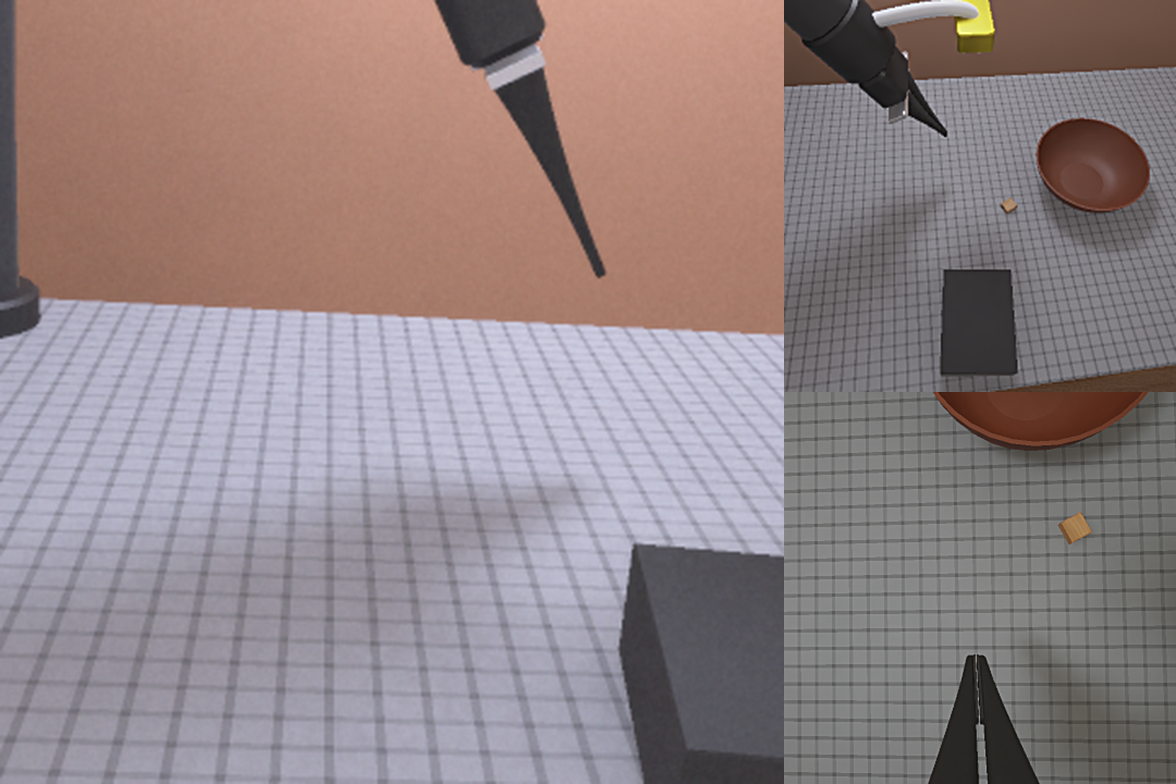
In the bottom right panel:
* **the block located at 1075,529 left/right of gripper:** right
* **EE-frame vertical error the block located at 1075,529 (centimetres; count down as positive):** -4
* **end effector to the block located at 1075,529 axial (centimetres):** 11
